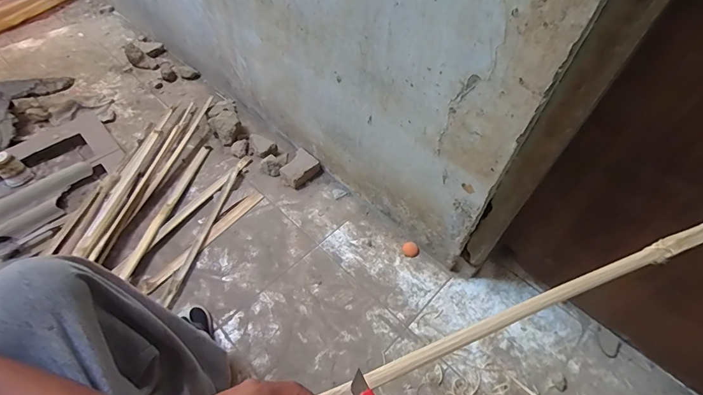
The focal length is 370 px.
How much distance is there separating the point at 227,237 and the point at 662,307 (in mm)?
966

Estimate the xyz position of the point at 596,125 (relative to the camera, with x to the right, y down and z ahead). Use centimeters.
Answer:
(41.3, -12.1, 62.5)

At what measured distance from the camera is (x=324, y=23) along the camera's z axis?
739mm

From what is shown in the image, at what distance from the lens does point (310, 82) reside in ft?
2.947

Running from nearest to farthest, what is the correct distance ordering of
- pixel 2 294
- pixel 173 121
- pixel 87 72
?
1. pixel 2 294
2. pixel 173 121
3. pixel 87 72

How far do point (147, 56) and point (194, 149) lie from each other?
526 millimetres

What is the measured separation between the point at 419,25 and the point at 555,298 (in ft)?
1.446

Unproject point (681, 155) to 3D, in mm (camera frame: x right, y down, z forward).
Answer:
(491, -63, 552)

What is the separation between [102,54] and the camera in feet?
4.864

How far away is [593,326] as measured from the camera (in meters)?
0.856

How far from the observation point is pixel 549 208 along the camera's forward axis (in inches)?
31.28

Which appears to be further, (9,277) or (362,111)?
(362,111)

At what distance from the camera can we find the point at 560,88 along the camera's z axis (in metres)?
0.510

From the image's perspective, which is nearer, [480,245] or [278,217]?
[480,245]

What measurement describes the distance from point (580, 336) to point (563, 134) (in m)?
0.549

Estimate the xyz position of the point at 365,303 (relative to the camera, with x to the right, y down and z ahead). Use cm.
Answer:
(3.3, 25.1, 87.5)

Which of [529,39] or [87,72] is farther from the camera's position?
[87,72]

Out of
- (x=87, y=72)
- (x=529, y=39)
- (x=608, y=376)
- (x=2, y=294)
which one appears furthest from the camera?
(x=87, y=72)

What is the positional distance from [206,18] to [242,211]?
59.3cm

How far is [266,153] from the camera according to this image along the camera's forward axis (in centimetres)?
110.2

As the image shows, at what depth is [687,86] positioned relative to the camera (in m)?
0.508

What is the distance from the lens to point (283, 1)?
0.786 meters

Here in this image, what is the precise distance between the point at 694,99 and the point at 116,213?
118.3cm
